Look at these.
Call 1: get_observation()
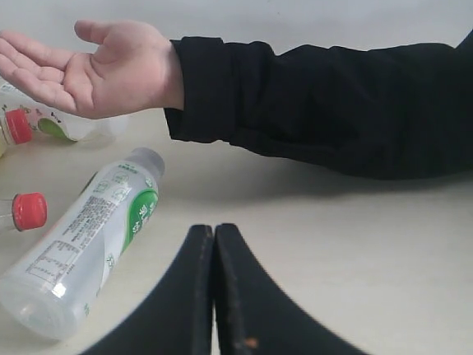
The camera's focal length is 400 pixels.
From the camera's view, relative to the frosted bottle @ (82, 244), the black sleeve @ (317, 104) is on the right.
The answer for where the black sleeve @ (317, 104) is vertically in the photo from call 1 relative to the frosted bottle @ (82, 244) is up.
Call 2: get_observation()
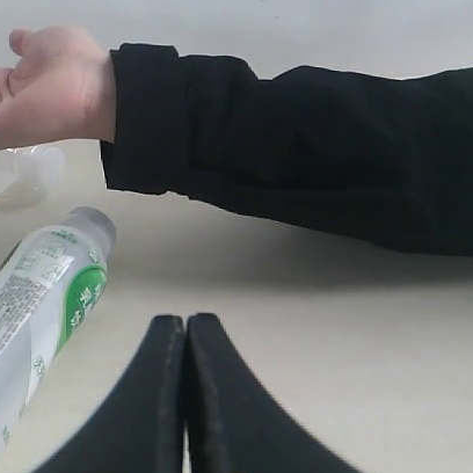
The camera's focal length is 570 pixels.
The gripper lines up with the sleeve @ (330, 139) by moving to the right.
